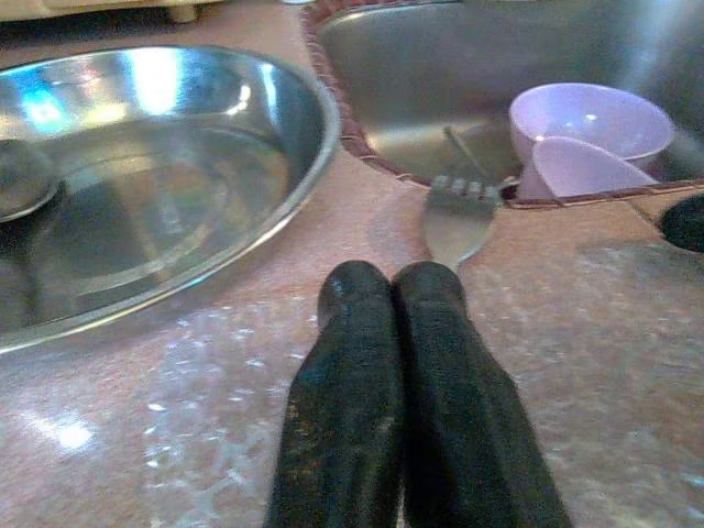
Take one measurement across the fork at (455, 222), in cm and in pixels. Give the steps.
True size: about 2.4 cm
Opposite edges: (424, 213), (489, 233)
Apparent size = sqrt((489 - 424)^2 + (233 - 213)^2) = 68 px
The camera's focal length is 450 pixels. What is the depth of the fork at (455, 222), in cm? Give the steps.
Distance from the camera = focal length * true size / apparent size = 450 * 2.4 / 68 = 15.9 cm
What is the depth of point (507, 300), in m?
0.141
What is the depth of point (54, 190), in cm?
17.3
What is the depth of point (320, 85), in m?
0.173
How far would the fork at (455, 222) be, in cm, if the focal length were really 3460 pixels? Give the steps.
Distance from the camera = focal length * true size / apparent size = 3460 * 2.4 / 68 = 122.1 cm
